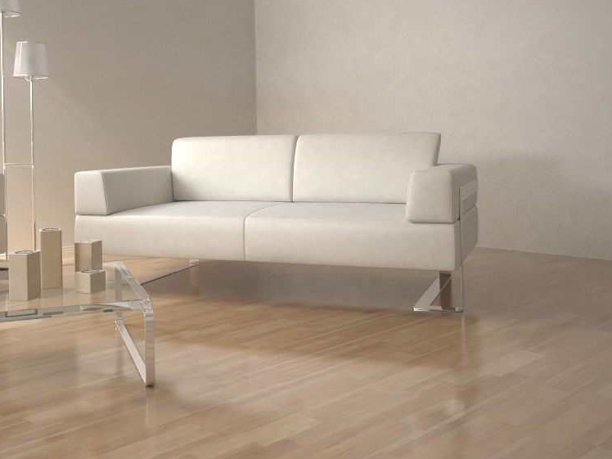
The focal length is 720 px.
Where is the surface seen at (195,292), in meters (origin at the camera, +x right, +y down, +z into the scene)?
(-0.52, 0.29, 3.41)

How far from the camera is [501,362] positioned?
2.32m

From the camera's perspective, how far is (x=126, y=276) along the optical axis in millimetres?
2447

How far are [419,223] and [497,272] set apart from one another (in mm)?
1148

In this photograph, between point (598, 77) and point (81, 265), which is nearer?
point (81, 265)

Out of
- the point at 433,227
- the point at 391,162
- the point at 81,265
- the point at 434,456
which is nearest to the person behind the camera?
the point at 434,456

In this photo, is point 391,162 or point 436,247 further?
point 391,162

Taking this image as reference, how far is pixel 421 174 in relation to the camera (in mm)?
2821

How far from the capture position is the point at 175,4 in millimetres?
5391

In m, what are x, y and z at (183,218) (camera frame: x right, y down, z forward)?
(-0.55, -0.05, 3.19)

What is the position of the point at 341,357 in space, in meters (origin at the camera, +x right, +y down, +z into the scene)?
(0.11, 0.41, 2.39)

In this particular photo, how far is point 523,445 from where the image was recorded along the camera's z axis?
1.72 metres

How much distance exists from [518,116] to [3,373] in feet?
11.0

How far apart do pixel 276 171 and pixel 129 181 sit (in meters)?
0.74

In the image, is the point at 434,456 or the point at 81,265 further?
the point at 81,265

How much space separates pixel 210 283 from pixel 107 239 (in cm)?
58

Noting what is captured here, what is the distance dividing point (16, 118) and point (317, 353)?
3.09 meters

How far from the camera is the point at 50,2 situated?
183 inches

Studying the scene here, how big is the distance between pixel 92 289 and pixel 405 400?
97cm

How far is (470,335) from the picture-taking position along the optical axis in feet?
8.64

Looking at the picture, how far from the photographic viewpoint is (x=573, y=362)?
7.62ft

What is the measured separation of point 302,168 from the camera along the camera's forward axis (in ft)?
11.9

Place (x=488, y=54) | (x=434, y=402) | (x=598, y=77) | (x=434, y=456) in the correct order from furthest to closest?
1. (x=488, y=54)
2. (x=598, y=77)
3. (x=434, y=402)
4. (x=434, y=456)
